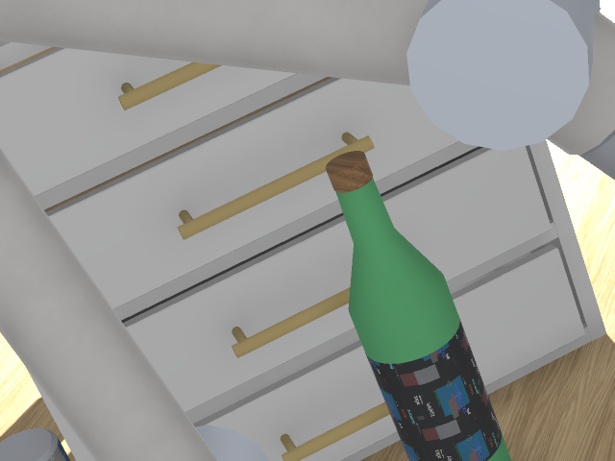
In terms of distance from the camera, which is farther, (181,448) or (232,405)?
(232,405)

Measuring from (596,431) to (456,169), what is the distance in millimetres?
238

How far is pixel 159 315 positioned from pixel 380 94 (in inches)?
9.54

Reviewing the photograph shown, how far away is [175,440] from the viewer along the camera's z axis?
0.975m

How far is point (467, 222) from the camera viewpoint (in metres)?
1.128

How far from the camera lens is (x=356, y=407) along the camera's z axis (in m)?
1.155

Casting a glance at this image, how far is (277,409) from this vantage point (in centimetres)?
113.3

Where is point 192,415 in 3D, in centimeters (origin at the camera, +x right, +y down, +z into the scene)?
(-9.4, 15.1, 112.4)

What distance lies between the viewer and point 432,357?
101.2cm

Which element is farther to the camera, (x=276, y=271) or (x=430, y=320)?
(x=276, y=271)

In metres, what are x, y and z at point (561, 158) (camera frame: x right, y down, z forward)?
(0.285, -0.080, 1.548)

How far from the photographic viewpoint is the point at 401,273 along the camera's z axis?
995 millimetres

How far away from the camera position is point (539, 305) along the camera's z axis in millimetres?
1177

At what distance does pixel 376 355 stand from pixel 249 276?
0.421 ft

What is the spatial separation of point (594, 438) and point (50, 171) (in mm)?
475

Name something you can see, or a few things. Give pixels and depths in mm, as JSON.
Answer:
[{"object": "bottle", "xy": [412, 331], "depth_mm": 1000}]

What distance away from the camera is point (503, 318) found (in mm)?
1170

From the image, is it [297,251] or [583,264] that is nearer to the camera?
[297,251]
